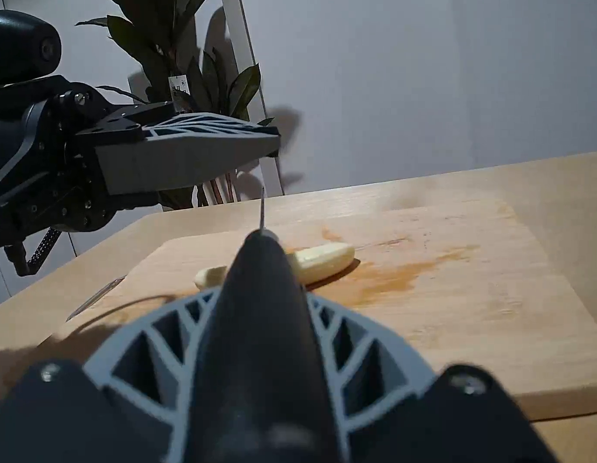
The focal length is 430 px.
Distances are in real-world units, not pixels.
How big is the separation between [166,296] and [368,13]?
1.489m

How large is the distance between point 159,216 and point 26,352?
363mm

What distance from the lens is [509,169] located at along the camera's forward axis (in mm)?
518

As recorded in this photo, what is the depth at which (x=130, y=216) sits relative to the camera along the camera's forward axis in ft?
6.873

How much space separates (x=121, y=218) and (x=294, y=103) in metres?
1.101

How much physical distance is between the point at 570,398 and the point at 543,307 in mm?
64

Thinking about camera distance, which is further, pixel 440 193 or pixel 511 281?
pixel 440 193

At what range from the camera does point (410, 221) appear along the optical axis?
385mm

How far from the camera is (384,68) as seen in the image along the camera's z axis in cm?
155.7

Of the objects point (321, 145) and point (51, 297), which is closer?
point (51, 297)

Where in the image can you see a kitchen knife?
[260, 277]

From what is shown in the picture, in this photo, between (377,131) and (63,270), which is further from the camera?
(377,131)

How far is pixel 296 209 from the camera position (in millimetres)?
554

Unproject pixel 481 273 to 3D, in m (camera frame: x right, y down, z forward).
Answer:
(0.117, 0.028, 0.275)

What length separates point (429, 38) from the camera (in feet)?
4.843

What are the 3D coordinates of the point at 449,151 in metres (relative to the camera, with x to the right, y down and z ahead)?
(0.581, -0.296, 1.613)

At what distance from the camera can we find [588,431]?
170mm

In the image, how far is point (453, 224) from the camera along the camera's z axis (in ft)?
1.176
